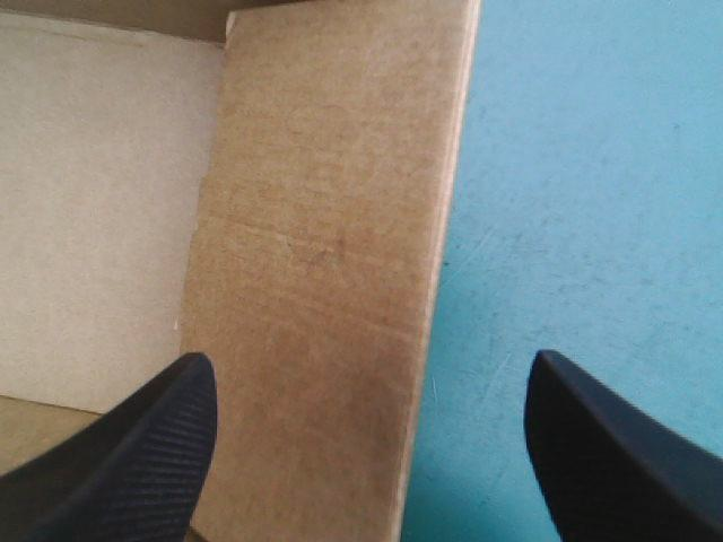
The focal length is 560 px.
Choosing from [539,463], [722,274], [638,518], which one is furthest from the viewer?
[722,274]

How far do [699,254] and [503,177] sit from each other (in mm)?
90

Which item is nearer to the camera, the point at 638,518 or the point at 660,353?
the point at 638,518

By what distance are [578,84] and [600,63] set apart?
1.3 centimetres

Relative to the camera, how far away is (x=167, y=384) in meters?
0.10

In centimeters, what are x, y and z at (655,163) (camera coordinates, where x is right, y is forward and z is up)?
(12.9, 24.6, 3.6)

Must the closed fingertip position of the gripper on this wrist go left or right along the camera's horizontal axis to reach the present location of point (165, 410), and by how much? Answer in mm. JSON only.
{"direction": "left", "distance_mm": 34}

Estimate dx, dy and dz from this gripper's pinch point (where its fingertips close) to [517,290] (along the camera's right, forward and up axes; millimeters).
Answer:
(69, 126, 12)

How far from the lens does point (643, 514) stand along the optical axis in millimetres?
75

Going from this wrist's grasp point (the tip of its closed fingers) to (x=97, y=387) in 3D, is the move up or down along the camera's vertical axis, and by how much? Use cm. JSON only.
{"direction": "down", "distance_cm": 3.3}

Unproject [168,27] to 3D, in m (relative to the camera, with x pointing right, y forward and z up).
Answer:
(-0.084, 0.246, 0.095)

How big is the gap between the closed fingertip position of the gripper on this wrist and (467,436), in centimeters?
14.5

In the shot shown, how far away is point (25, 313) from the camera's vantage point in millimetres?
258

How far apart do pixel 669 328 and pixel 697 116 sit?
0.304 feet

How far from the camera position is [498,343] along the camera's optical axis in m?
0.25

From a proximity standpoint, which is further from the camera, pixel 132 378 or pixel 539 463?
pixel 132 378

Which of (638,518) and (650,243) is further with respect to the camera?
(650,243)

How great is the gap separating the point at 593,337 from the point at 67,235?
0.24 meters

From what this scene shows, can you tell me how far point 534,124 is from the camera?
0.25 m

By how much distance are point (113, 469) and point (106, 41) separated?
23.2 cm

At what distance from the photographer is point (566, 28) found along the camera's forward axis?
24.9 cm

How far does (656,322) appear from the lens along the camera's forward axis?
244mm

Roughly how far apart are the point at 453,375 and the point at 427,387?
1.3 cm

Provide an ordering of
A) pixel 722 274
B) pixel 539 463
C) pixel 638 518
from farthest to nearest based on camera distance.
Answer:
pixel 722 274 > pixel 539 463 > pixel 638 518

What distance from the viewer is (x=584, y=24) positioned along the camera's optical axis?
0.25 m

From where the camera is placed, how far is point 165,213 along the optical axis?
255 millimetres

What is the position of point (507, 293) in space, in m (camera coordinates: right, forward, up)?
(0.066, 0.249, -0.022)
